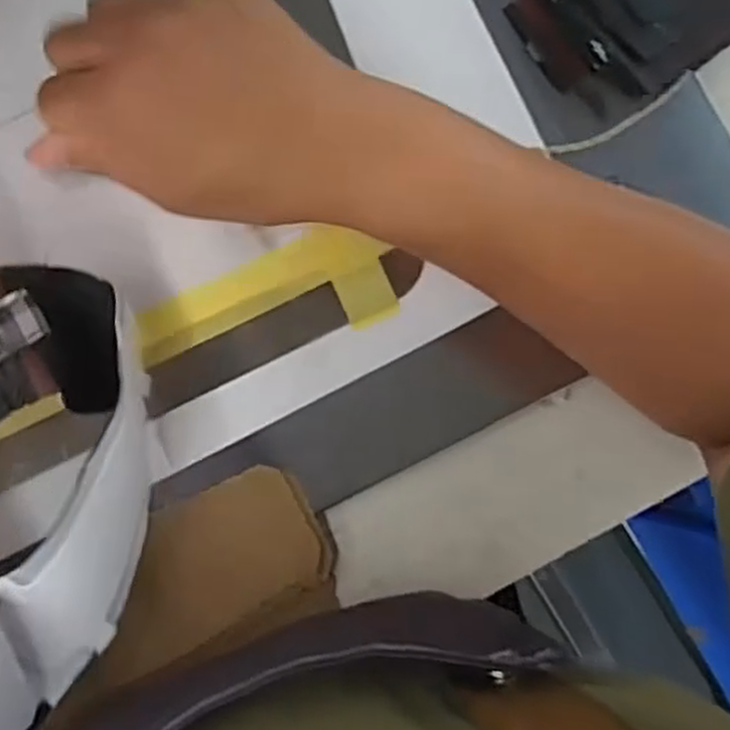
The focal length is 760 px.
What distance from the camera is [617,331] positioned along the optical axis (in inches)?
12.01

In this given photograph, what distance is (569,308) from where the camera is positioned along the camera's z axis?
0.299m

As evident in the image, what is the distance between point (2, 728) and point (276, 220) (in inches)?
7.90

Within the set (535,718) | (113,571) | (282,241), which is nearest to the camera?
(535,718)

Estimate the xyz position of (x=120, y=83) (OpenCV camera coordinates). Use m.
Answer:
(-0.087, -0.100, 0.247)

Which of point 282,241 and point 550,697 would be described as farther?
point 282,241

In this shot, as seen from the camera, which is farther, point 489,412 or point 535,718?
point 489,412

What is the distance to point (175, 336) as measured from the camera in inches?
12.86

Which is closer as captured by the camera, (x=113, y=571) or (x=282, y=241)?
(x=113, y=571)

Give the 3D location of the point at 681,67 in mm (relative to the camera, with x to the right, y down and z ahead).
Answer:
(151, -148, 382)

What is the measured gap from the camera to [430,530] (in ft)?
1.213

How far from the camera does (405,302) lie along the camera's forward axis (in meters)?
0.354

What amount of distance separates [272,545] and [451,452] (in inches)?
3.77

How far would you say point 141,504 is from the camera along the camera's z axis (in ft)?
0.979

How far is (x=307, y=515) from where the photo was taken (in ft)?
1.113

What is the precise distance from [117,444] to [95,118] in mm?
118

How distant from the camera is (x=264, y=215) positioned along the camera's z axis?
0.275m

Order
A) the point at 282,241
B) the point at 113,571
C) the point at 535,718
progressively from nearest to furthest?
the point at 535,718 < the point at 113,571 < the point at 282,241

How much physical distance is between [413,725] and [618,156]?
273 mm

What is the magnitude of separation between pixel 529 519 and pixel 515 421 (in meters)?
0.045

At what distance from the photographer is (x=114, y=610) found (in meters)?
0.285

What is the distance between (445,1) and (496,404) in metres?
0.199

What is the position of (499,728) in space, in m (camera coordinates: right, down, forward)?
(0.034, 0.099, 0.233)
